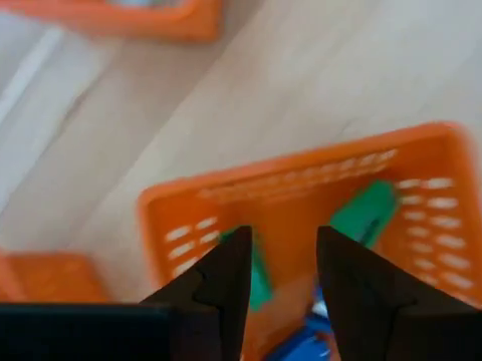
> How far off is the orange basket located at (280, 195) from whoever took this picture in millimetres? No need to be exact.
approx. 164 millimetres
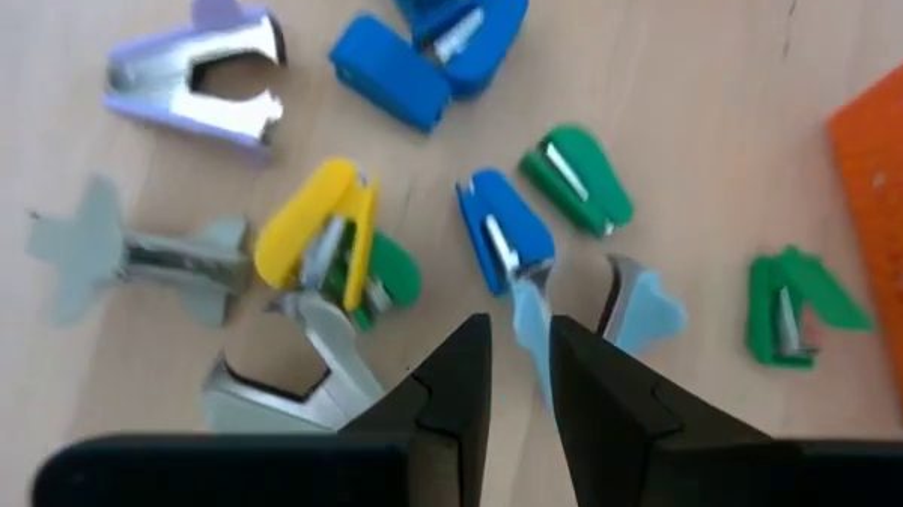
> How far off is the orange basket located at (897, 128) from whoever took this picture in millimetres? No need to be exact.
approx. 157 millimetres
